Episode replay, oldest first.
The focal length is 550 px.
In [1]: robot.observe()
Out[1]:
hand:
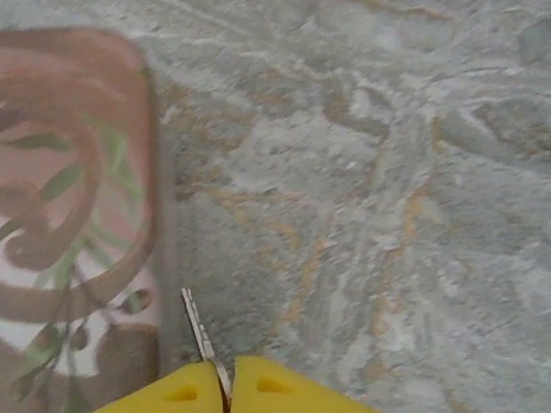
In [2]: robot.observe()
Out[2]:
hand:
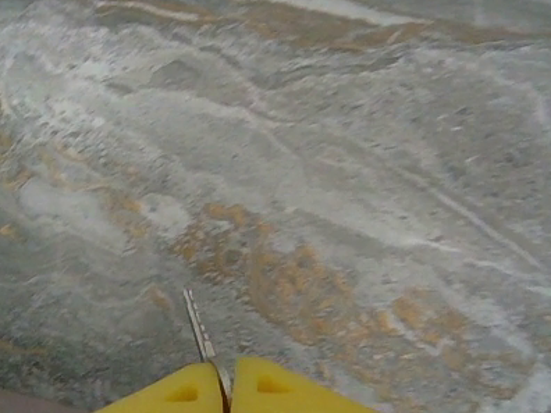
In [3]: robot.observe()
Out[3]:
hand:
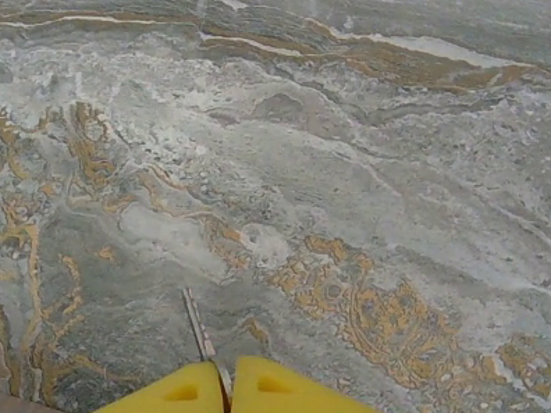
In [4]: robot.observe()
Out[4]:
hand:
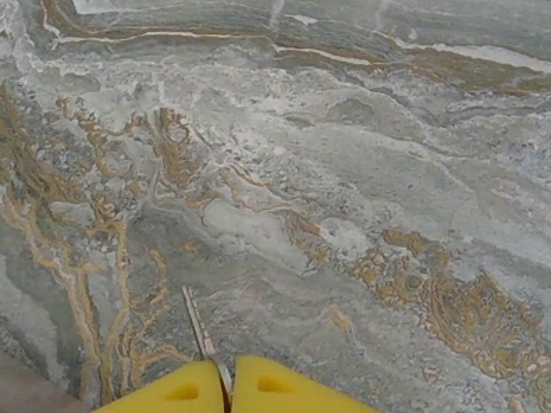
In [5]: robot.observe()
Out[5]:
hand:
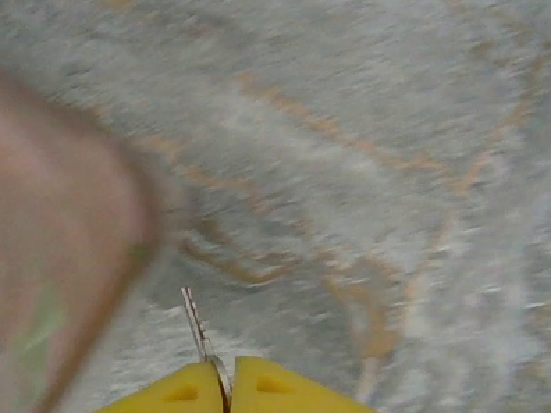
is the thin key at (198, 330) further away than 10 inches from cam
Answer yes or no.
no
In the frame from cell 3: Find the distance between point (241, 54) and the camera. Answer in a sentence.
The camera is separated from point (241, 54) by 7.5 inches.
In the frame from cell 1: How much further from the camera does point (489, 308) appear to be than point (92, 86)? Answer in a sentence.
Compared with point (92, 86), point (489, 308) is farther from the lens by 2.2 inches.
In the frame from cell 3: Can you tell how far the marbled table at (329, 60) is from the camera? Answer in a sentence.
Looking through the camera, the marbled table at (329, 60) is about 7.6 inches away.
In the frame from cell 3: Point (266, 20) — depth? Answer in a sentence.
The estimated depth of point (266, 20) from the camera is 7.7 inches.
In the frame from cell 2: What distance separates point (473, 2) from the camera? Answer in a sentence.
The camera sees point (473, 2) at a depth of 7.8 inches.
